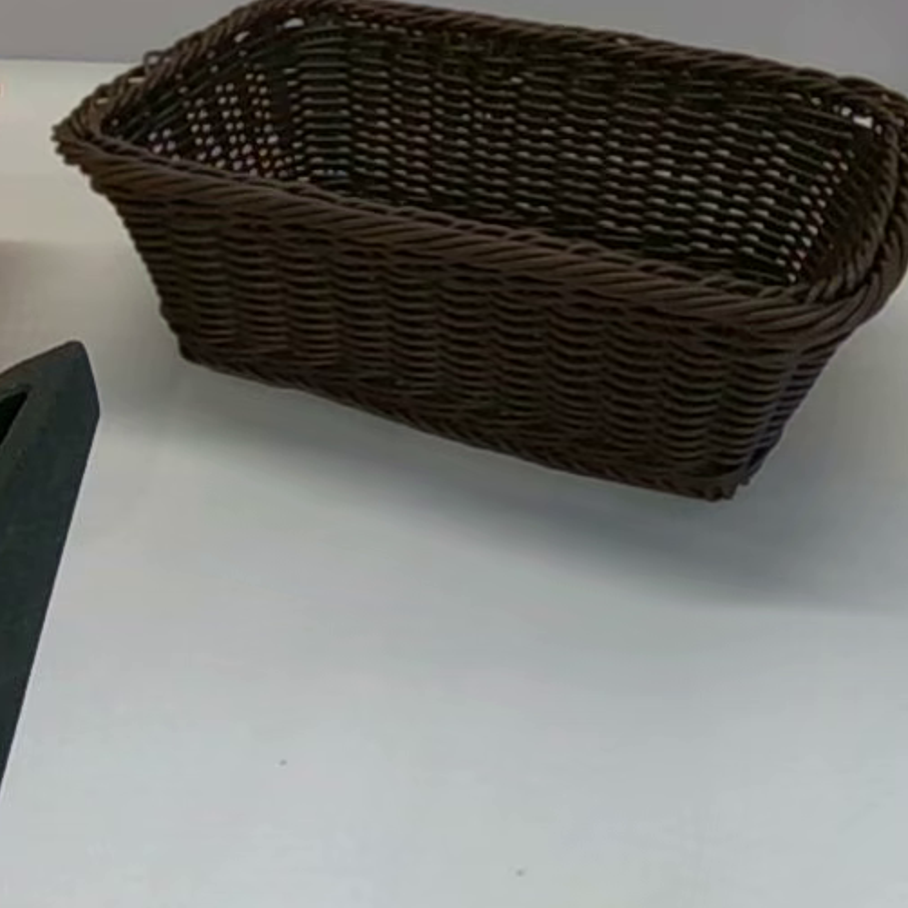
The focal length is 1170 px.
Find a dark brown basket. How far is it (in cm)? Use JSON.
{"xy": [503, 254], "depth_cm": 33.7}
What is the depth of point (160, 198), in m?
0.39
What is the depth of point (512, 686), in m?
0.33
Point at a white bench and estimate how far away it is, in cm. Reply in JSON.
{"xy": [398, 778], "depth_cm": 30.3}
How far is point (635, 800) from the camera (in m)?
0.30
